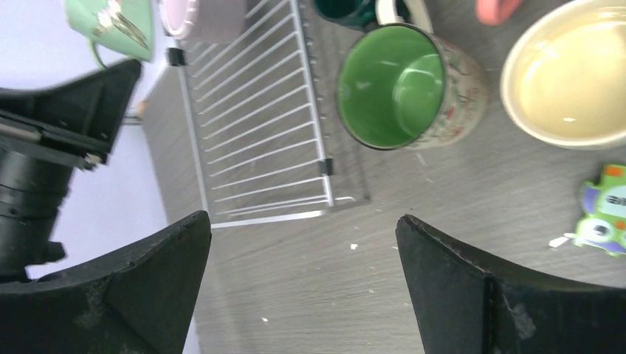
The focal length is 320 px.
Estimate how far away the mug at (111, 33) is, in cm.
24.9
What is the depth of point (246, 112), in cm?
56.7
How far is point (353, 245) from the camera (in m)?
0.438
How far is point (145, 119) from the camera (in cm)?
89.3
